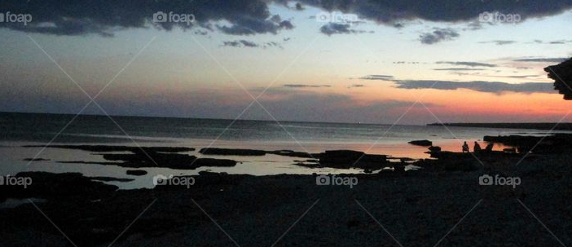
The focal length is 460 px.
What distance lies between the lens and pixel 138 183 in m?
31.1

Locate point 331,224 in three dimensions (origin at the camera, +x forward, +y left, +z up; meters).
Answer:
(14.34, -1.41, -3.13)

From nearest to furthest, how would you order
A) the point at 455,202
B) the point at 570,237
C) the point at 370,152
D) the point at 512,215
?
the point at 570,237 → the point at 512,215 → the point at 455,202 → the point at 370,152

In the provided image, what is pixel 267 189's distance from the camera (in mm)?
24761

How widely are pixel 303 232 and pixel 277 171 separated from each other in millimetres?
25445

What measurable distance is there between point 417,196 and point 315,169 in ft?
71.8

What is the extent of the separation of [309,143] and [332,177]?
49254 mm

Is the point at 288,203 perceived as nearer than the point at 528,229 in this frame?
No

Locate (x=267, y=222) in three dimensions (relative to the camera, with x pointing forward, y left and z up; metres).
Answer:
(15.70, 0.60, -3.34)

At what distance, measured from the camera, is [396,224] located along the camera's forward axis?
13.4m

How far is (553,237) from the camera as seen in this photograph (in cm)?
1055

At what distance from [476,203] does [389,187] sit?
6.75 meters

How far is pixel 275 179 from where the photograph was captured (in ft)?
96.4

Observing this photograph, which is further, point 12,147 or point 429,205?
point 12,147

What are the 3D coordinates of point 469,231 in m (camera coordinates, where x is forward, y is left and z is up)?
(11.81, -4.80, -2.82)

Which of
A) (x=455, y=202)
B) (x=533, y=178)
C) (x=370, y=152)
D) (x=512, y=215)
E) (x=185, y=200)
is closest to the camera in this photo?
(x=512, y=215)

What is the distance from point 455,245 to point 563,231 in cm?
271

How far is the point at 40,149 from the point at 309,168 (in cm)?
3325

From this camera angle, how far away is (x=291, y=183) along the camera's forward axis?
88.5ft

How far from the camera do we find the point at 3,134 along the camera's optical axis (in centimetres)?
7675

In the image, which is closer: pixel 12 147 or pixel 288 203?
pixel 288 203

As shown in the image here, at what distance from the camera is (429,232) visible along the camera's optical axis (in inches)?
481

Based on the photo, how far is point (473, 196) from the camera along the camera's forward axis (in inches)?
611
